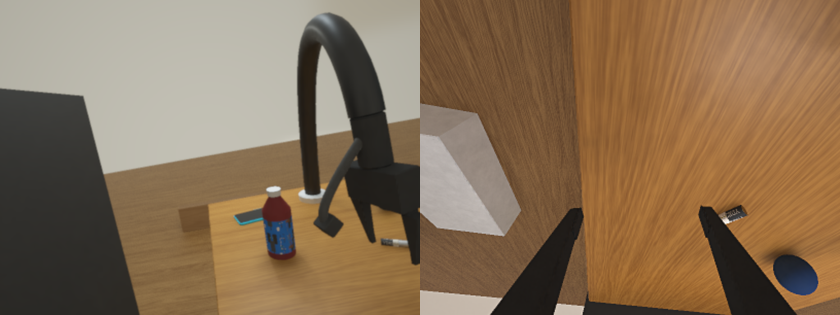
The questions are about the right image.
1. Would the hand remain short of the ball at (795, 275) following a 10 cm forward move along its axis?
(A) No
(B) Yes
(A)
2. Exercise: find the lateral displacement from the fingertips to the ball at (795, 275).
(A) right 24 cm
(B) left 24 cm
(A)
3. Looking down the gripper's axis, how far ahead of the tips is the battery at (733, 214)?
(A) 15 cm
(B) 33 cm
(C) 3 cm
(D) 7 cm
(D)
